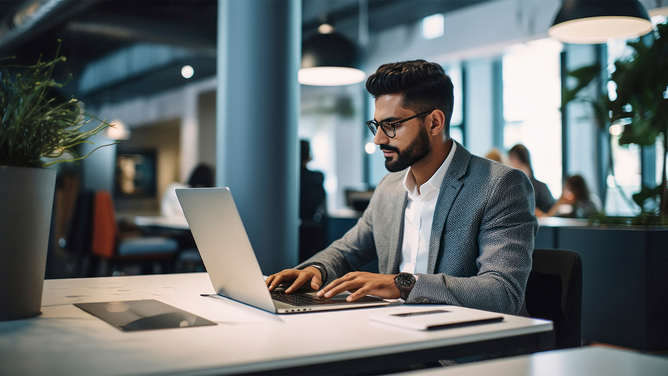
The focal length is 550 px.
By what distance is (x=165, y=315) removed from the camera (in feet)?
3.69

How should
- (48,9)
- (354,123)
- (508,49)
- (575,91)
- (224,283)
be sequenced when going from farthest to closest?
1. (354,123)
2. (508,49)
3. (48,9)
4. (575,91)
5. (224,283)

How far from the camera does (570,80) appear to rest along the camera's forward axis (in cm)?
744

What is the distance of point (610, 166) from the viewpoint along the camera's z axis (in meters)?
4.23

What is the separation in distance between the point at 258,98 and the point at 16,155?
5.20 ft

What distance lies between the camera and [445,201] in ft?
5.40

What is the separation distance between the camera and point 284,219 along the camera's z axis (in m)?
2.71

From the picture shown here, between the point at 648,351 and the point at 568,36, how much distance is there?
2227mm

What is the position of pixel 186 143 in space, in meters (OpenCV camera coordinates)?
(-2.89, -0.88, 10.75)

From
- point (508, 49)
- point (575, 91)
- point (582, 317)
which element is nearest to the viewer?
point (582, 317)

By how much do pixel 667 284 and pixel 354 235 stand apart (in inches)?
90.3

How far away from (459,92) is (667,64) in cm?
546

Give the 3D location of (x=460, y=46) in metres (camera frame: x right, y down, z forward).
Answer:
(1.76, -1.97, 7.62)

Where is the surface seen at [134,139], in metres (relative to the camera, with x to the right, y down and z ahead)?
(-4.50, -1.10, 12.35)

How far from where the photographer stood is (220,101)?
2.71m

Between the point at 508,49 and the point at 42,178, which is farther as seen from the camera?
the point at 508,49

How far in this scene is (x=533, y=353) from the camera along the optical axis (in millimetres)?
1025

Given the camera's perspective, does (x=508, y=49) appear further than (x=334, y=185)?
No

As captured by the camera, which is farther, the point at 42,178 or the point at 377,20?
the point at 377,20

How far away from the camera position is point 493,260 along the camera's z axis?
144 centimetres

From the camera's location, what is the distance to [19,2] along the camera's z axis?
738cm

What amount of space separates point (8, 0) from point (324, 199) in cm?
557

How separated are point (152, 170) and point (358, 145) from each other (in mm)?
5184
